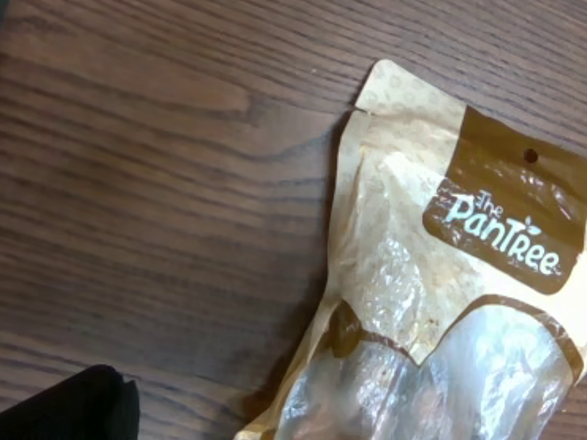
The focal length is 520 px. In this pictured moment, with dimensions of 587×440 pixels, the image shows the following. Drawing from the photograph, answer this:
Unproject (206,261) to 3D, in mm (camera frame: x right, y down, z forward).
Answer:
(-36, 18, 227)

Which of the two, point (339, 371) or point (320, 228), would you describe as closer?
point (339, 371)

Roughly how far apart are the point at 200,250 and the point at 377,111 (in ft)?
0.313

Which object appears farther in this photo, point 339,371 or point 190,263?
point 190,263

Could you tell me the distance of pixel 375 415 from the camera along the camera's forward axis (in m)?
0.201

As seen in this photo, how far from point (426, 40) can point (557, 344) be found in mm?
145

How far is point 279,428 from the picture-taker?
0.696ft

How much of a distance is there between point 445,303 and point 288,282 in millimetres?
69

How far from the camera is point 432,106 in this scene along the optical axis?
21.7 cm

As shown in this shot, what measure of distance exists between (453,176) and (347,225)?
4.8 centimetres

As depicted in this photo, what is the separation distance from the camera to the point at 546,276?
206 millimetres

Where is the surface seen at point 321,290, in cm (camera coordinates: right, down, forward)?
(1.3, 3.1, 23.0)

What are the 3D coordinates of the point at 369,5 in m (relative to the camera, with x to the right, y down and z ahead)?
(0.033, -0.091, 0.216)

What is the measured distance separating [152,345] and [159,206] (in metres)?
0.060

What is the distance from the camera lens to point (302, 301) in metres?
0.230

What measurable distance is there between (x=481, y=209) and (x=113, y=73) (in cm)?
15.8

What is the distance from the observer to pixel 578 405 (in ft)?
0.786

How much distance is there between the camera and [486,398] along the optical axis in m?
0.207

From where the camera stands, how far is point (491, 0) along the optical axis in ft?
0.710

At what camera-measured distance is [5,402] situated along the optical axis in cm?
23.1
